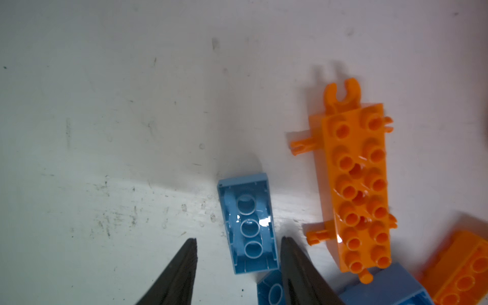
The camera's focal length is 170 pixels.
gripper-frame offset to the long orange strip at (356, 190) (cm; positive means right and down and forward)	(7, -3, 1)
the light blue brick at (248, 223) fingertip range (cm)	2
